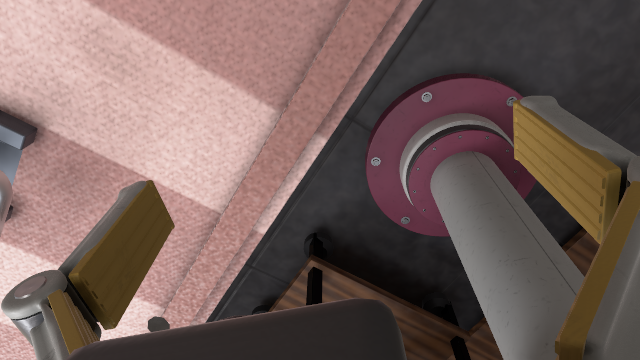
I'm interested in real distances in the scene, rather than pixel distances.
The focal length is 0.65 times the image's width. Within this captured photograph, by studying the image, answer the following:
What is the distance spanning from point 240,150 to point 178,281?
165 millimetres

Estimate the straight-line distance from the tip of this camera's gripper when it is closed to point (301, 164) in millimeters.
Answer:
193

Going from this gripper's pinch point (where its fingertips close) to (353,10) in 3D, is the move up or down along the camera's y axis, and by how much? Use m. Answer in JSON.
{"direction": "up", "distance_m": 0.112}

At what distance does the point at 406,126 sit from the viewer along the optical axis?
1.105 m

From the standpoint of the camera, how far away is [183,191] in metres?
0.379

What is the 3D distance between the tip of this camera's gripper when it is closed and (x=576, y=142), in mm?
86

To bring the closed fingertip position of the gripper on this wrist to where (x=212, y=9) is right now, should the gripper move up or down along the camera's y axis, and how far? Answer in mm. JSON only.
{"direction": "up", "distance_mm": 118}

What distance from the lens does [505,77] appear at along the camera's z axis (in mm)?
1086

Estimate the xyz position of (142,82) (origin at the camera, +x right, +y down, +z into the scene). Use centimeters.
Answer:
(-13.9, -7.6, 33.2)

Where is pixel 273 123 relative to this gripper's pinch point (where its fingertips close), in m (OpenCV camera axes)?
(-0.042, -0.041, 0.174)

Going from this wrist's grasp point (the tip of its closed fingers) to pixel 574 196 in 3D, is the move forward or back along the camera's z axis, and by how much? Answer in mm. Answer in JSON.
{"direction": "back", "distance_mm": 47}

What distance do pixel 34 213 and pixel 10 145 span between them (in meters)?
0.080

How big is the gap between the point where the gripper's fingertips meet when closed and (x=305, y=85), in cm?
16.1

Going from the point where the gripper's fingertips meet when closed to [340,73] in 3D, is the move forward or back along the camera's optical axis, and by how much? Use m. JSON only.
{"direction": "forward", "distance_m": 0.142}

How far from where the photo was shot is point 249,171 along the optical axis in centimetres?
35.5

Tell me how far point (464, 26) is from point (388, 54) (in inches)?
7.52

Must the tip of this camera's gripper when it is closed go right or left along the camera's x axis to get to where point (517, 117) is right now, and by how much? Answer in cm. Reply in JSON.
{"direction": "right", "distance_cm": 6.8}

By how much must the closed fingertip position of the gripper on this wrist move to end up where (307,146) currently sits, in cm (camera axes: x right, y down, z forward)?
(-1.5, -2.3, 18.3)

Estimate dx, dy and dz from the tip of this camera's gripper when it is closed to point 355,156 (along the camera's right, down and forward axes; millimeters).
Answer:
(96, -61, 1026)

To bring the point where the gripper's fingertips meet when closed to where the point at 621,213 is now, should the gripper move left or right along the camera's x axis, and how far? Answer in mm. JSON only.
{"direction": "right", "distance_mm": 62}
